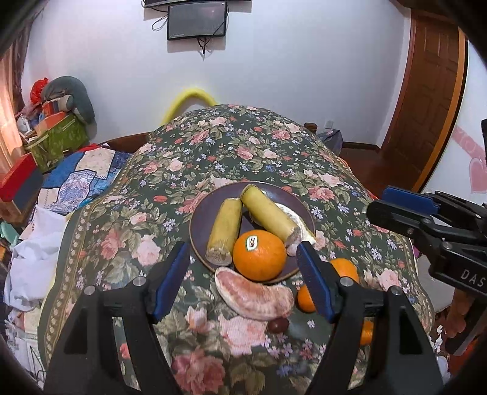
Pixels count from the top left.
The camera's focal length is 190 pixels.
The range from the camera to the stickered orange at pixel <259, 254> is 20.2cm.
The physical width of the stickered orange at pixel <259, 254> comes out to 6.6cm.
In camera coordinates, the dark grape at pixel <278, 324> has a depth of 17.2cm.
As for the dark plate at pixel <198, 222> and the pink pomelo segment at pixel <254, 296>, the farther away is the dark plate.
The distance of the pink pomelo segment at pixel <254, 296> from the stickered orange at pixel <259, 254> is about 5.2cm.
